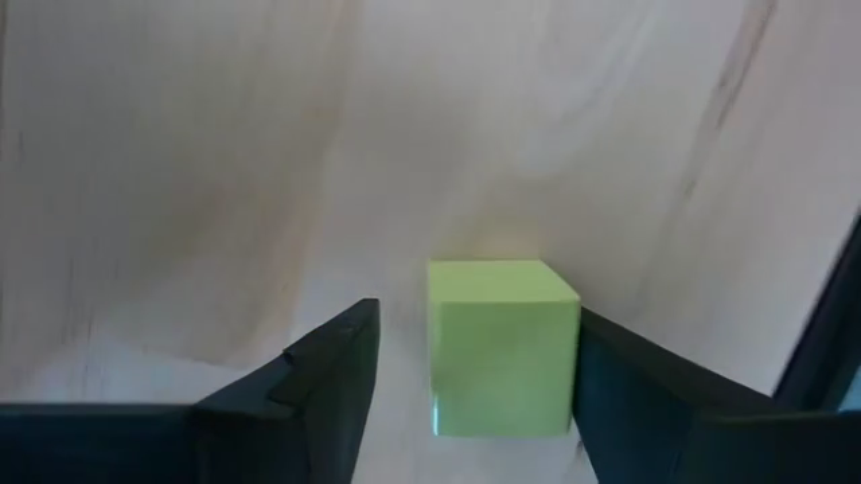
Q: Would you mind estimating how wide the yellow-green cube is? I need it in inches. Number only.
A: 1.1
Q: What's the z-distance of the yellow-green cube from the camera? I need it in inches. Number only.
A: 3.3
